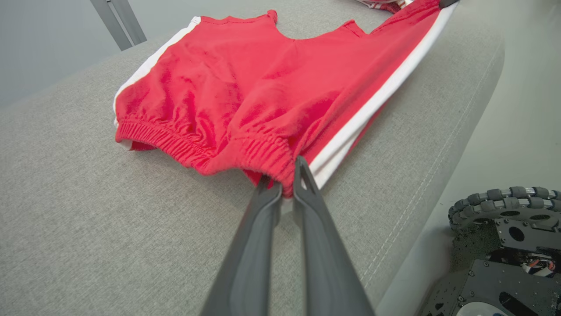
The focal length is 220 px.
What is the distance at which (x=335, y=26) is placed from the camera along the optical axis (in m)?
0.34

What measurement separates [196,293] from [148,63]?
0.889ft

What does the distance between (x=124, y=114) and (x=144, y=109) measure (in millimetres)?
18

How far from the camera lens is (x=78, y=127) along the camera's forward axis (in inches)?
8.85

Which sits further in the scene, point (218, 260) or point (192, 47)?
point (192, 47)

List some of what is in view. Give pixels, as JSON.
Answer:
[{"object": "garment", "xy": [263, 88]}]

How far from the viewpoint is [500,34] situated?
0.35 metres

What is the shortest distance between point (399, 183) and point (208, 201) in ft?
0.55

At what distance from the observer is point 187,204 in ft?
0.56

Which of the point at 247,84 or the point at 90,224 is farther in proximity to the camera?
the point at 247,84

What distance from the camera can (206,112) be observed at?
202mm

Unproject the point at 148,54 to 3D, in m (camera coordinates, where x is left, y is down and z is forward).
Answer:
(0.199, -0.146, 0.318)

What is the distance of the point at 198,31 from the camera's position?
333 millimetres

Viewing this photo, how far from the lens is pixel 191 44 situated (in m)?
0.30

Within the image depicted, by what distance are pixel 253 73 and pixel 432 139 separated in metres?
0.21

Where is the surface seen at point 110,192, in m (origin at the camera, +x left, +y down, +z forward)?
(0.144, 0.035, 0.178)

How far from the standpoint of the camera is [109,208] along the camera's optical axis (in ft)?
0.56

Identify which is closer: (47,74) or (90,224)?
(90,224)
